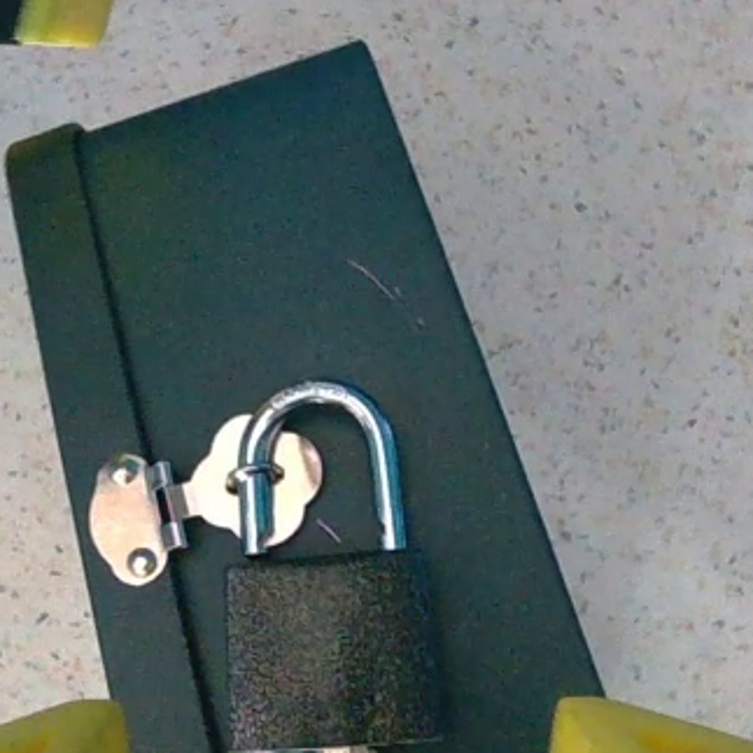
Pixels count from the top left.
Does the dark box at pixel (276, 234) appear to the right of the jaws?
no
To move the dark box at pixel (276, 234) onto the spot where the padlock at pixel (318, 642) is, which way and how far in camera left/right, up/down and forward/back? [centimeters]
right 0.8 centimetres; down 6.9 centimetres; back 3.4 centimetres
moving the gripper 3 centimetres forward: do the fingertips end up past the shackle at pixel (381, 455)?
no
